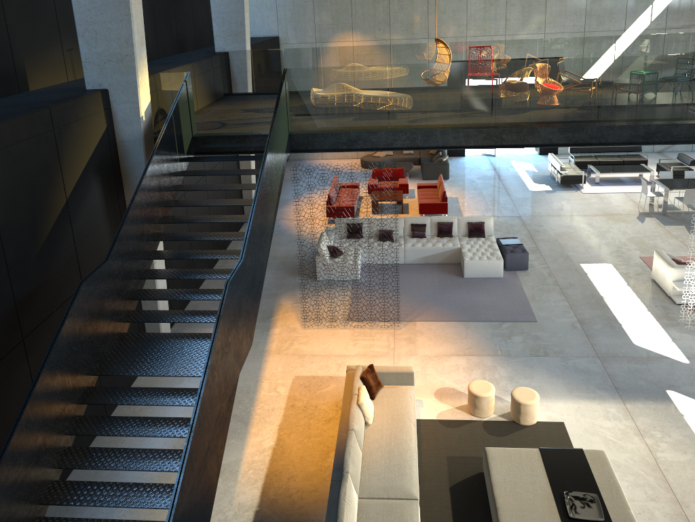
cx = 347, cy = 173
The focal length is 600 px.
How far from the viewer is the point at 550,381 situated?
377 inches

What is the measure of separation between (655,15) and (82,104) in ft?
65.5

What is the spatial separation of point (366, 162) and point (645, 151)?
1063 centimetres

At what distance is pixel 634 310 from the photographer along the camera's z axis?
11.6m

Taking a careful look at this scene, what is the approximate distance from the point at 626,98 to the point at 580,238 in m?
4.05

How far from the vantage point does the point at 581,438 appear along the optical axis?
834 centimetres

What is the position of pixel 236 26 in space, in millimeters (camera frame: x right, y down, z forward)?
(-2926, -3871, 15705)

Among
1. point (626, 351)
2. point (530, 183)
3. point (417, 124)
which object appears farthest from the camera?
point (530, 183)

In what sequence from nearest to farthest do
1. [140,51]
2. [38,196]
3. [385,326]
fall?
[38,196], [140,51], [385,326]

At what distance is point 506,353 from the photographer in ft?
34.0

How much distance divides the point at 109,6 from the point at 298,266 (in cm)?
743

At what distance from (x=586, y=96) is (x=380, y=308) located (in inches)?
260

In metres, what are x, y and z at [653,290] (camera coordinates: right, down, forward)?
(6.33, 2.41, 12.30)

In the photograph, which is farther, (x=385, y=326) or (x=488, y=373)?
(x=385, y=326)

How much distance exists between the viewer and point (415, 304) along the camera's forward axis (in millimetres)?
12174

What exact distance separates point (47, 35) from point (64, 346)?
5.82m

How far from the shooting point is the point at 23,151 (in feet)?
23.7

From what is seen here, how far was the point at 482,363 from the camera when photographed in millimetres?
10112

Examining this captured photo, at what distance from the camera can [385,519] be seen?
22.0 feet

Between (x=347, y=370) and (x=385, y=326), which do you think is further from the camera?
(x=385, y=326)

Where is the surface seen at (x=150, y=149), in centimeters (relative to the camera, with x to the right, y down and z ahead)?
(-325, -41, 980)

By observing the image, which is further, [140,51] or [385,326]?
[385,326]

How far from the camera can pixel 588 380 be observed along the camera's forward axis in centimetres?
956
